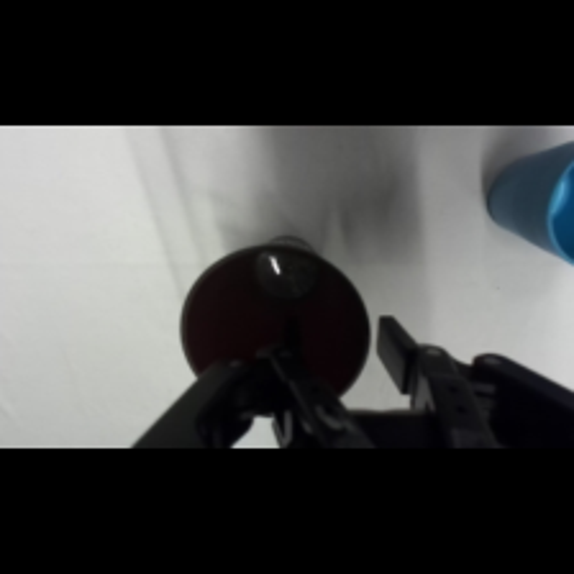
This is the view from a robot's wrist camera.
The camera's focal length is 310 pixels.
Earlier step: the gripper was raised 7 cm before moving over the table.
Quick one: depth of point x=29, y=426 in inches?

About 14 inches

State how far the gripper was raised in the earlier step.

The gripper was raised 7 cm.

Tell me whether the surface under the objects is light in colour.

Yes, the surface is light in colour.

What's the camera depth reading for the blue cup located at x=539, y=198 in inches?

About 7 inches

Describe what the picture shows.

A black gripper is over a dark, round-rimmed object on a pale surface, with a blue cup partly in view at the right edge.

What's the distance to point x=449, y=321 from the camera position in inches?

About 11 inches

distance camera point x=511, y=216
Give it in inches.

About 8 inches

